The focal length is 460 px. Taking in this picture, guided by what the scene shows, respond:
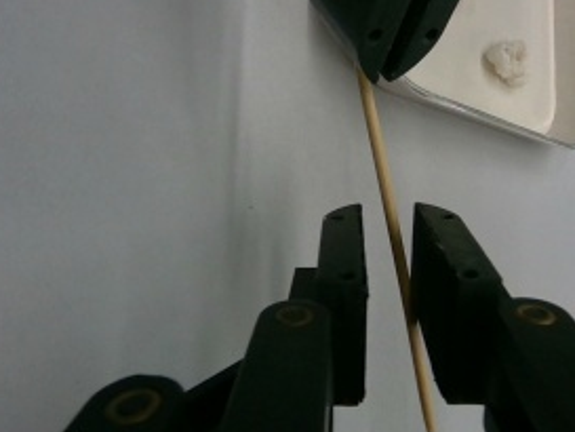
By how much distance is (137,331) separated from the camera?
11.1 cm

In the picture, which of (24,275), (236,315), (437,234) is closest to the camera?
(437,234)

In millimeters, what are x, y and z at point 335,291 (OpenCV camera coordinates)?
(7, 11, 69)

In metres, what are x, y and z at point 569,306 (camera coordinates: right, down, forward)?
(0.142, 0.046, 0.214)

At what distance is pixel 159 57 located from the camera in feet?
0.385

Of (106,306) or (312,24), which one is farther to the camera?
(312,24)

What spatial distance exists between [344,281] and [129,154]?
0.218ft

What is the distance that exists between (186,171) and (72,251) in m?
0.031

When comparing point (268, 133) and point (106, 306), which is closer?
point (106, 306)

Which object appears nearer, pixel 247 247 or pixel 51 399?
pixel 51 399

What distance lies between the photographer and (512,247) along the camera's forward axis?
0.191 meters

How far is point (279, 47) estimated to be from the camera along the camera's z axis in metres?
0.135

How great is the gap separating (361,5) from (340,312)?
51 mm

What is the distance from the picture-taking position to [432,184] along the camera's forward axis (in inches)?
6.56

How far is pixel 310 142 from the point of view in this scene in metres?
0.139

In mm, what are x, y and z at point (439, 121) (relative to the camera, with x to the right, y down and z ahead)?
(59, -37, 171)

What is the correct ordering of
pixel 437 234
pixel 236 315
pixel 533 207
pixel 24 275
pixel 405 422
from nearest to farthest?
1. pixel 437 234
2. pixel 24 275
3. pixel 236 315
4. pixel 405 422
5. pixel 533 207

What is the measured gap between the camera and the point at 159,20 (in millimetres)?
118

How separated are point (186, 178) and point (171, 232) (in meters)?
0.014

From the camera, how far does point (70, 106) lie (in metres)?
0.107

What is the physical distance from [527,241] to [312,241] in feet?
0.389

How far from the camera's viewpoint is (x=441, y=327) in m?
0.074

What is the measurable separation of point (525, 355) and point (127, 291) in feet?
0.284
